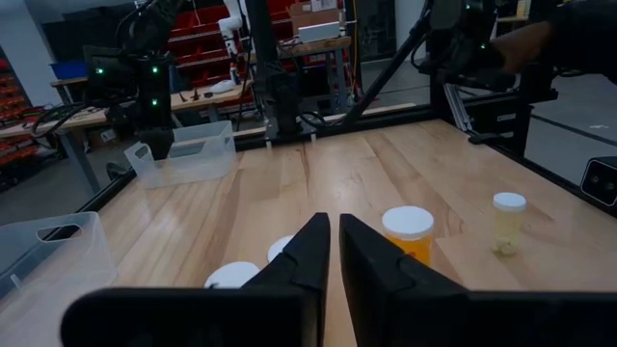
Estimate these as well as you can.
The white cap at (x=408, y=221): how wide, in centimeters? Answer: 4.4 centimeters wide.
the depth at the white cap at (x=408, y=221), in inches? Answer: Somewhere near 11.3 inches.
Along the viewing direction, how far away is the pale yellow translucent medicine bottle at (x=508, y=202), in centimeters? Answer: Depth: 29.7 centimeters.
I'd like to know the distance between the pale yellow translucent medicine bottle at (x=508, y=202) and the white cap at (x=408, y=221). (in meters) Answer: My estimate is 0.102 meters.
